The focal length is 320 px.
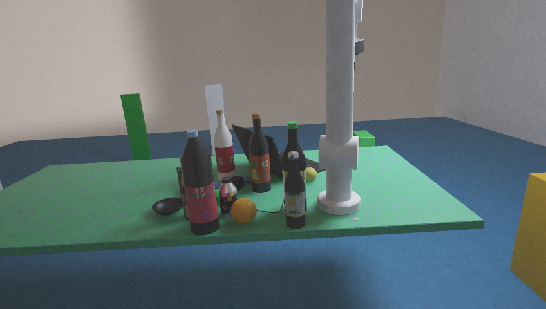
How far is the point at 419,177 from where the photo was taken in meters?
1.263

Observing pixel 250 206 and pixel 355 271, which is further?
pixel 355 271

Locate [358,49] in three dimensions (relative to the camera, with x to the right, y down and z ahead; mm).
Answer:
(332, -409, 1226)

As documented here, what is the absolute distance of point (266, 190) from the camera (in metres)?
1.213

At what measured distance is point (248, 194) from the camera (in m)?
1.203

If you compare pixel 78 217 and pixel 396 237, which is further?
pixel 396 237

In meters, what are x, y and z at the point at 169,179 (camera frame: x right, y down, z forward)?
(-0.461, 0.113, 1.398)

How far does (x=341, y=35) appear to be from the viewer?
0.872 metres

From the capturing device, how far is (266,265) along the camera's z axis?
1.933 metres

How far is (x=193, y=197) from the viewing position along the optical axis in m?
0.909

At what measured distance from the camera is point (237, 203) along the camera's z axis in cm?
97.8

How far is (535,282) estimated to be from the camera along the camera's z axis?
62.87 inches

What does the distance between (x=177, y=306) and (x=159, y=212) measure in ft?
2.824

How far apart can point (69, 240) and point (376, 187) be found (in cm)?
105.3

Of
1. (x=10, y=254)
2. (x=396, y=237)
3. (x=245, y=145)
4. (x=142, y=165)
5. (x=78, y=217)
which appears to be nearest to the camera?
(x=10, y=254)

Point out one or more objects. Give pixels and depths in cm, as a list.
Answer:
- block (237, 182): 123.5 cm
- bottle (259, 158): 116.8 cm

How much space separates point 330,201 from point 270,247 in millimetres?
1191

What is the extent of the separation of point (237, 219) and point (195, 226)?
12.6 cm
